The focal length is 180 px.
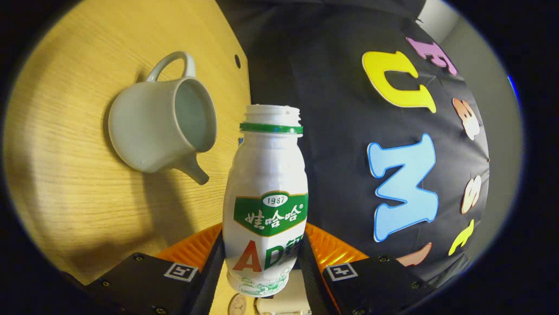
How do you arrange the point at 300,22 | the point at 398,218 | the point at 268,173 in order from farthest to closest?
the point at 300,22 → the point at 398,218 → the point at 268,173

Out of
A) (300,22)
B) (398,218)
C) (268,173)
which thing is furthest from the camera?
(300,22)

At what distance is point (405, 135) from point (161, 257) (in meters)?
0.597

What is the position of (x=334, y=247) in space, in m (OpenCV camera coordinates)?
(0.037, 0.066, 0.095)

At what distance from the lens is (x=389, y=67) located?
1.515 feet

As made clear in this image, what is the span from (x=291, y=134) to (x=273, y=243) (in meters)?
0.071

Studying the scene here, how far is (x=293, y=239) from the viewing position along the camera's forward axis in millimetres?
98

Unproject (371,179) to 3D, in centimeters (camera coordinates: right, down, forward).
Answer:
(25.7, 7.0, 43.1)

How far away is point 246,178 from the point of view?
0.086 m

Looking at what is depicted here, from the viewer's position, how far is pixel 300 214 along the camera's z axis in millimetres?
96

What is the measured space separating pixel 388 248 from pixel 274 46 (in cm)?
90.1

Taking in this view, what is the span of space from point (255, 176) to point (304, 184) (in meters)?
0.030

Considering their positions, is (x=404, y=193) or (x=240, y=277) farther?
(x=404, y=193)

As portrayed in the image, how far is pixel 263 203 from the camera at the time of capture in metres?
0.083

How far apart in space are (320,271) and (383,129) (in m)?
0.493

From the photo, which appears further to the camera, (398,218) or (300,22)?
(300,22)

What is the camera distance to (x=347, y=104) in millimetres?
470

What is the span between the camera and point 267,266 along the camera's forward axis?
0.312 ft

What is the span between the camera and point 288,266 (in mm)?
107

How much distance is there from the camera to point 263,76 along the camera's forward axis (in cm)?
53.8

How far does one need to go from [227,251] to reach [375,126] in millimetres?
499

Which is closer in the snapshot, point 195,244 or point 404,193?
point 195,244

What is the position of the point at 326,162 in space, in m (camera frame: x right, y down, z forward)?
(0.130, 0.016, 0.463)
